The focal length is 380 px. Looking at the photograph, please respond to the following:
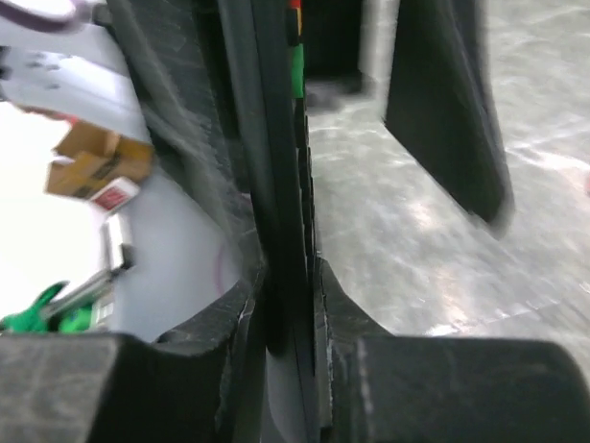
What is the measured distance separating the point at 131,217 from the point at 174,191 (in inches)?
6.31

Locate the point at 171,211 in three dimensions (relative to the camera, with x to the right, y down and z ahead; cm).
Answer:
(-23.9, -1.9, 73.6)

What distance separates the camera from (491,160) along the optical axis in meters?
0.111

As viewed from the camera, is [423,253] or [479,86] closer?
[479,86]

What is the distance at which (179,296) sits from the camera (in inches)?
24.57

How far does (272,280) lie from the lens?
0.110 m

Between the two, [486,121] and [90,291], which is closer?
[486,121]

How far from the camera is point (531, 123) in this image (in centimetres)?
35.3

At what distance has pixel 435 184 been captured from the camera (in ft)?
1.310

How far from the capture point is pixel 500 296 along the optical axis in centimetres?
32.3

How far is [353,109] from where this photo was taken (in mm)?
516

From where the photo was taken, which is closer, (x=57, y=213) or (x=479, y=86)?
(x=479, y=86)

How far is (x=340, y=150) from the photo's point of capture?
1.659 ft

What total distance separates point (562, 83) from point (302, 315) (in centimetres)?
37.9

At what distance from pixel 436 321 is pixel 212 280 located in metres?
0.348

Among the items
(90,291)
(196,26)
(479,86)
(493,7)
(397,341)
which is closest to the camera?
(397,341)

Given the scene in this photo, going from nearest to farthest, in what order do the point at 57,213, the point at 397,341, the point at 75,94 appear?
the point at 397,341 → the point at 75,94 → the point at 57,213

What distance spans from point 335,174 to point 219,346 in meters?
0.443

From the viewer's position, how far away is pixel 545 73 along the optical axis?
361 millimetres

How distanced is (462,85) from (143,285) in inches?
27.74

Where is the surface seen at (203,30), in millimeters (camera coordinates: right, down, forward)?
(-22, -46, 90)

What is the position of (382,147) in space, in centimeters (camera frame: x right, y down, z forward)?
(10.8, -9.1, 46.1)

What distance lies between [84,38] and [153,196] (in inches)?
22.36
